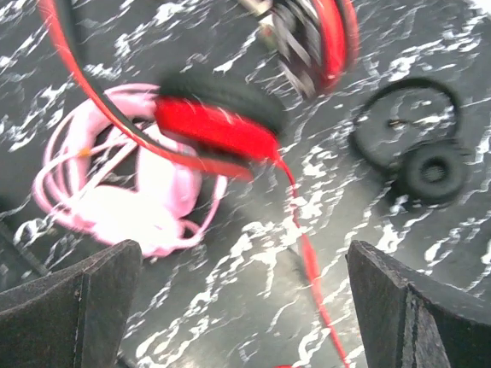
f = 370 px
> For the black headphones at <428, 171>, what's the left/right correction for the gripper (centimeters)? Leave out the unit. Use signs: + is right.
+20.3
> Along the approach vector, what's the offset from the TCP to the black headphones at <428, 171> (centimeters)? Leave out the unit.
21.9
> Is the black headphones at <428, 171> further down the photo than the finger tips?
no
